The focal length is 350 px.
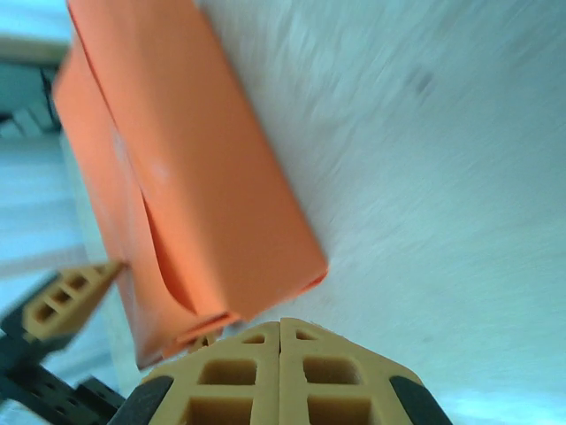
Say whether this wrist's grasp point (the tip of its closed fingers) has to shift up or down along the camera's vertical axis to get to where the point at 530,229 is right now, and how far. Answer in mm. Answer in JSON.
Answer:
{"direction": "up", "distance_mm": 27}

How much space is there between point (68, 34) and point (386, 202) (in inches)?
25.93

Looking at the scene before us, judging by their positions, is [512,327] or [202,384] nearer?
[202,384]

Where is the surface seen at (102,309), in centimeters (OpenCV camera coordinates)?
(-36.5, 20.2, 70.6)

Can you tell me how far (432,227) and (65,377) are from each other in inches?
30.88

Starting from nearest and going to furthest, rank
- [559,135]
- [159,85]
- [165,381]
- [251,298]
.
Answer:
1. [165,381]
2. [559,135]
3. [251,298]
4. [159,85]

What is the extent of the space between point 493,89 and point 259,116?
0.129m

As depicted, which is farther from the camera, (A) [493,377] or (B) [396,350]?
(B) [396,350]

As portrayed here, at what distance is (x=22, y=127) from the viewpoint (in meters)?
2.444

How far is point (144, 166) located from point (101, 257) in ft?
1.709

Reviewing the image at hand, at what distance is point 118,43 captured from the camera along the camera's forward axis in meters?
0.184

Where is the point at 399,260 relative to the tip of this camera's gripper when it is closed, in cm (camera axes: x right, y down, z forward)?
(5.2, -1.2, 6.0)

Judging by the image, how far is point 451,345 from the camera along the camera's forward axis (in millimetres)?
142

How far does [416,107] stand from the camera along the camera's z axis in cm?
13.7

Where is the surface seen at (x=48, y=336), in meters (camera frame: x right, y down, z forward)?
(-0.135, 0.073, 0.200)

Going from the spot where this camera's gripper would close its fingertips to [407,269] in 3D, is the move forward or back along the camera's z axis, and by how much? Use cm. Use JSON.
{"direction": "forward", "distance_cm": 5.8}

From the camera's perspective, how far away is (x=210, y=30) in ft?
0.752

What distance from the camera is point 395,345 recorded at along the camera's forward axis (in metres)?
0.163

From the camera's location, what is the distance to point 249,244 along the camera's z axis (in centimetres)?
16.7

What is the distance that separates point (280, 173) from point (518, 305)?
0.126m

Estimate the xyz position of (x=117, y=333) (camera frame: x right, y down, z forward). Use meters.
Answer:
(-0.299, 0.224, 0.632)

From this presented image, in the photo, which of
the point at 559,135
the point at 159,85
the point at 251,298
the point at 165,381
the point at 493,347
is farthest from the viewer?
the point at 159,85

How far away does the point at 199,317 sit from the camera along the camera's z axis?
158 millimetres

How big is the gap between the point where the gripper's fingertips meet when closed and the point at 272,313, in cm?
14.6

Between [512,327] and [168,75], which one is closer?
[512,327]

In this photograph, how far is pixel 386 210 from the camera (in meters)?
0.155

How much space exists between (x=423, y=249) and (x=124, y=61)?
0.173m
